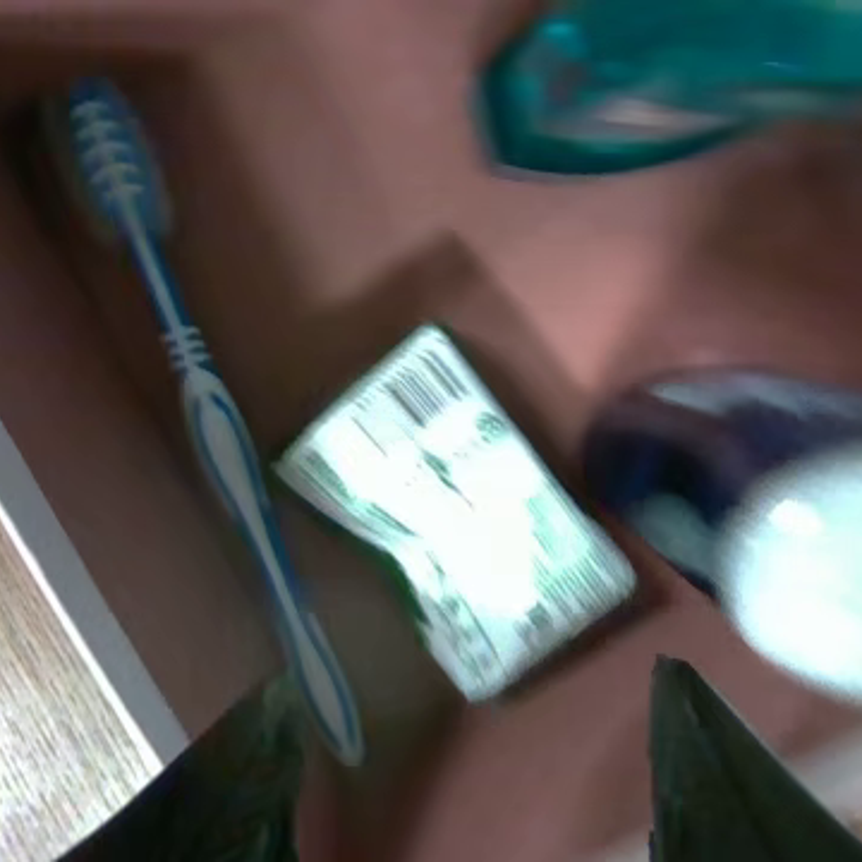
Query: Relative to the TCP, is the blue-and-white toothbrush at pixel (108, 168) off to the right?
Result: nope
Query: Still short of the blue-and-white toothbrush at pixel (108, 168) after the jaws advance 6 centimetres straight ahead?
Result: yep
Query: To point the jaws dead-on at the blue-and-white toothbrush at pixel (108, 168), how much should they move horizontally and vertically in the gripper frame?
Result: left: 8.1 centimetres, up: 5.1 centimetres
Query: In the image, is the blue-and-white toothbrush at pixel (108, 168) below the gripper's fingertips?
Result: nope
